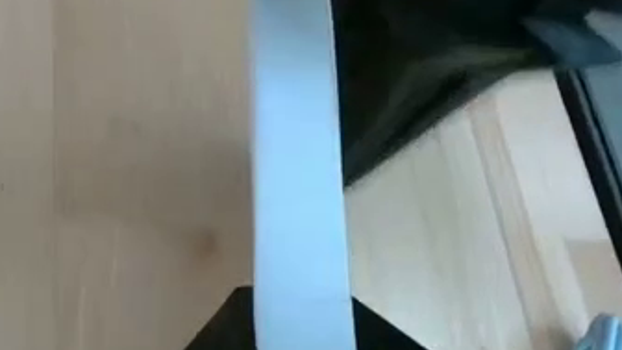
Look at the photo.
The surface at (x=571, y=212) or the surface at (x=432, y=39): which one is farther away from the camera?
surface at (x=571, y=212)
dist the surface at (x=571, y=212) to the surface at (x=432, y=39) in inches?
8.2
Give the depth of the surface at (x=435, y=267) relative to the camera. (Unit: inches)
8.9
camera to the surface at (x=293, y=221) distance pls
(Unit: inches)
3.3
Need depth of the surface at (x=21, y=99) from the camera. (Unit: inches)
5.7
depth of the surface at (x=460, y=67)
(Unit: inches)
5.9
